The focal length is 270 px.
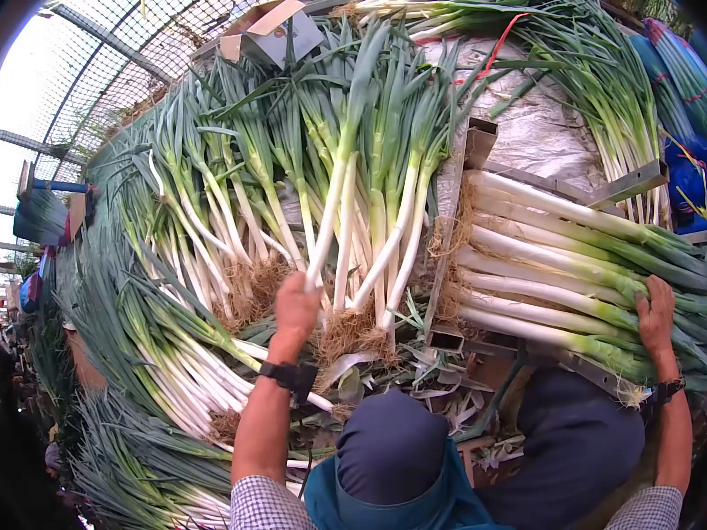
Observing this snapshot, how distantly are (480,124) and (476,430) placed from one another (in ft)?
2.187

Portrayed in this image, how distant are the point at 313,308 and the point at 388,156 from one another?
1.221 ft

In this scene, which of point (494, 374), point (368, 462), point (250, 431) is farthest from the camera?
point (494, 374)

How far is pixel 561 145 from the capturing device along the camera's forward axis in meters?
0.565

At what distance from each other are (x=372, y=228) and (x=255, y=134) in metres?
0.435

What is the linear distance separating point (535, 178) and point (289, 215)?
0.602 m

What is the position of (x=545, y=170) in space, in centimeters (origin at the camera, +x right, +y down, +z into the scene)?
(52.0, -26.3, 57.2)

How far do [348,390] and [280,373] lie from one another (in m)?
0.247

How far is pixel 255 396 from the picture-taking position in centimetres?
35.1

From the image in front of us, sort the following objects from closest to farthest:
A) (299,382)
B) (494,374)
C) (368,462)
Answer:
(368,462)
(299,382)
(494,374)

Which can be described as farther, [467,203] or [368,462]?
[467,203]

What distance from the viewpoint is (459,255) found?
388mm

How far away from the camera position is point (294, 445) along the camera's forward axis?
2.284 ft

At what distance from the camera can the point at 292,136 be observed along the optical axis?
0.650 meters

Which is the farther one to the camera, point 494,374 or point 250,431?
point 494,374

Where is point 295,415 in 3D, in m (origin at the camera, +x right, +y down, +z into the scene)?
(-0.161, 0.406, 0.643)

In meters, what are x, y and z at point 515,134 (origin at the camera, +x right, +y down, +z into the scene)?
(0.452, -0.374, 0.604)

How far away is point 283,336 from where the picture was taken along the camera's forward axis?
41.0cm

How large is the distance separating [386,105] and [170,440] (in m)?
1.186

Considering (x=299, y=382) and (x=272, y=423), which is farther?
(x=299, y=382)

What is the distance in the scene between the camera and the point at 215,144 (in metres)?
0.673

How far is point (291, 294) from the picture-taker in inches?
17.53

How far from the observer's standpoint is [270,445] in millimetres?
295
